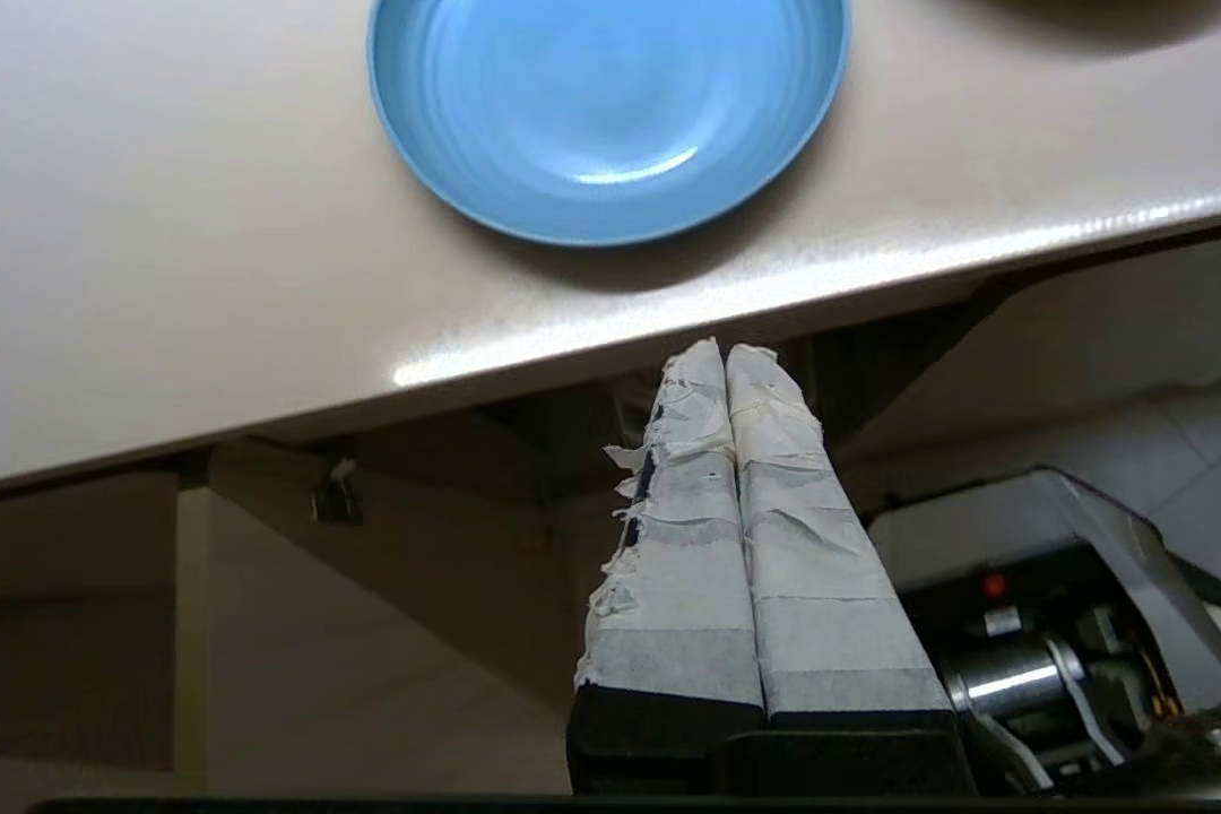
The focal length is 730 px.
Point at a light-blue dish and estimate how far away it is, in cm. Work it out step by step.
Position in the image: (594, 120)
Edge pixels: (383, 123), (820, 123)
Span in pixels = 820 - 383 = 437 px
Actual span: about 17.0 cm
Distance = focal length * actual span / span in pixels = 730 * 17.0 / 437 = 28.4 cm
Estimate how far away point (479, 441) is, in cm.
75.5
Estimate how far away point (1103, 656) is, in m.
0.895
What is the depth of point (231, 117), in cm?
32.4
